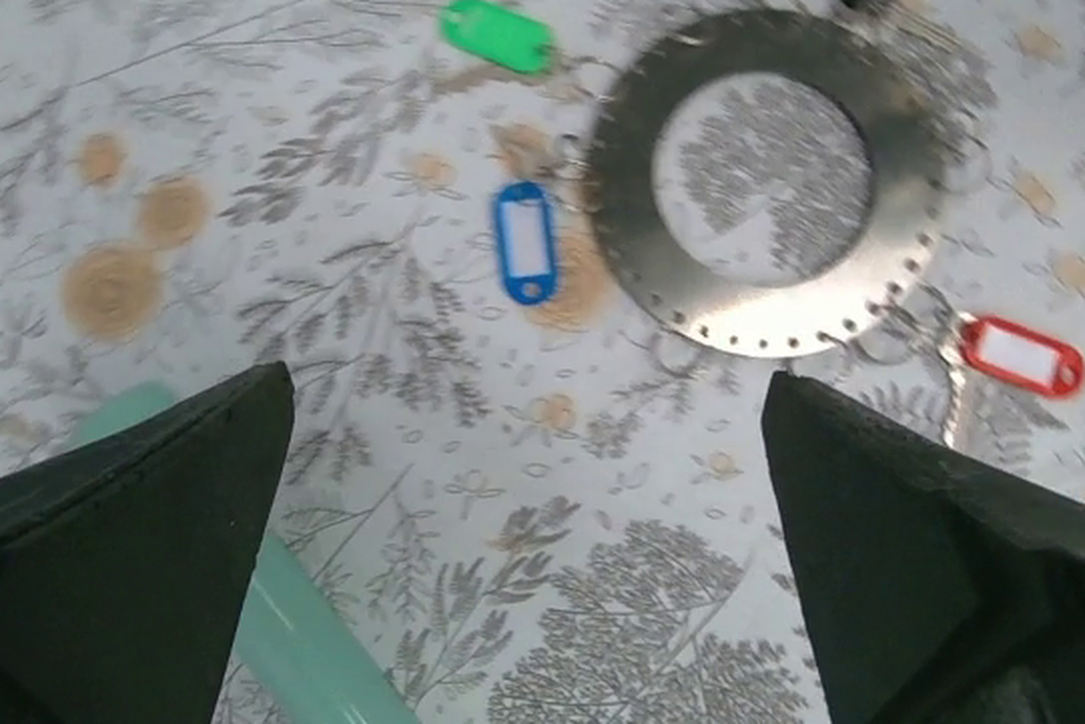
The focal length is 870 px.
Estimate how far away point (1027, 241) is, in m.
0.336
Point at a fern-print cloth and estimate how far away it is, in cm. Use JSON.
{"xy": [95, 157], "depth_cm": 35.4}
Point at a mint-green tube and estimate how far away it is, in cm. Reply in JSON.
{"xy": [301, 654], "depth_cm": 31.6}
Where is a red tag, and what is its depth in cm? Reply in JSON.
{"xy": [1009, 353], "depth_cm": 32.9}
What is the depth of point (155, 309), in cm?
34.6
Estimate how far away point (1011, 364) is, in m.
0.328
